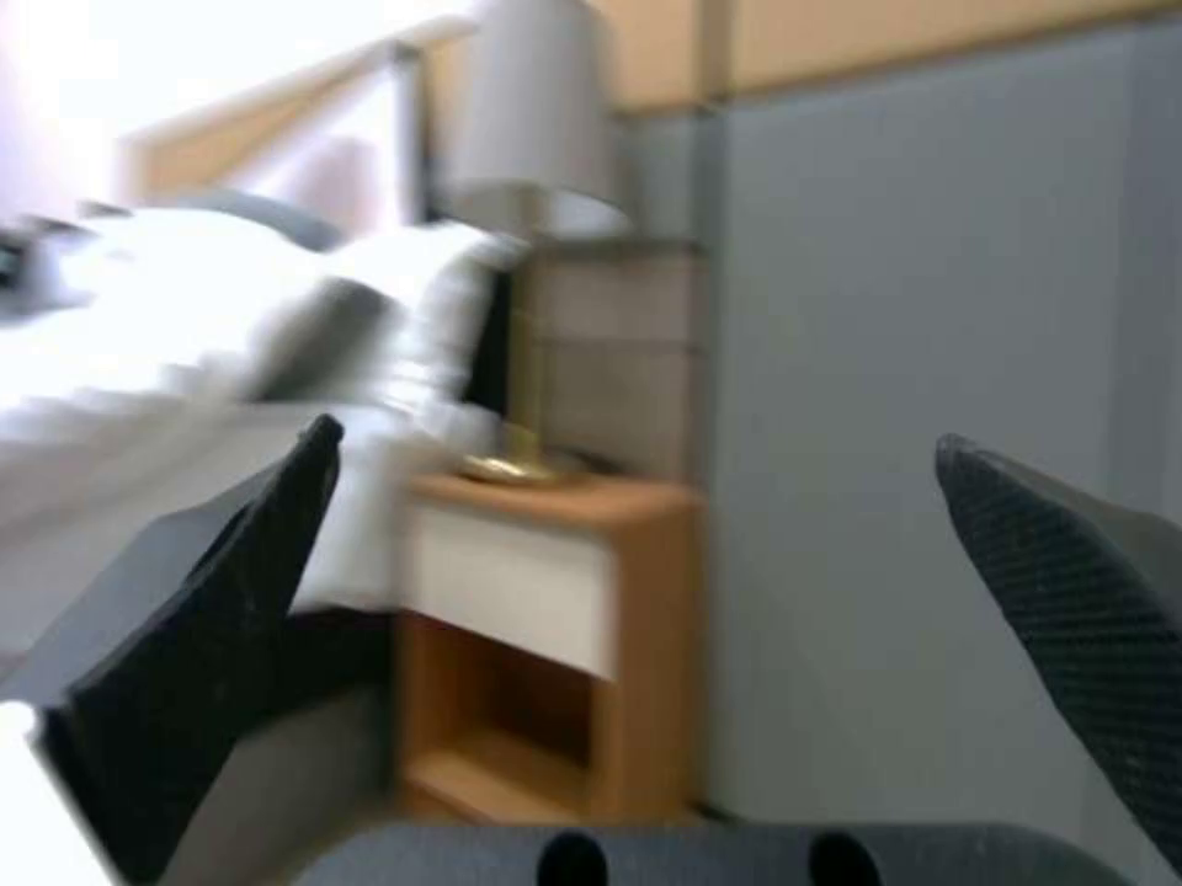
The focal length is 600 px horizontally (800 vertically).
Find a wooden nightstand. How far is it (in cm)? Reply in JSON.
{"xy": [552, 625], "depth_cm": 79.7}
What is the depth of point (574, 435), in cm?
114.2
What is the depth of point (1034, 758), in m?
0.775
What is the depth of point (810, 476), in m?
0.915
